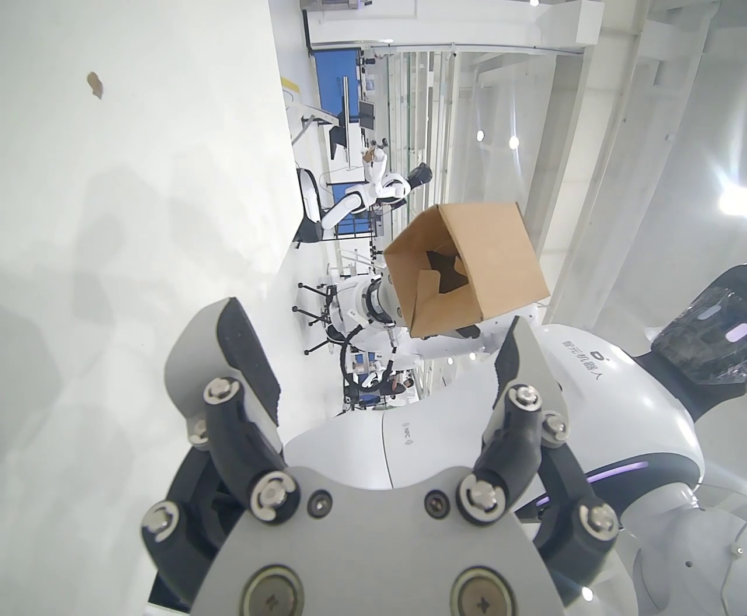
Hey, how wide's the carton, in centimetres? Number only. 7.8
need distance the carton located at (495, 256) to the counter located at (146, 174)
(in centimetres) Number only. 24.3
Distance of the scrap from the lens, in centimetres? Number only. 13.8
What length does the carton have, in centimetres? Number only. 11.1
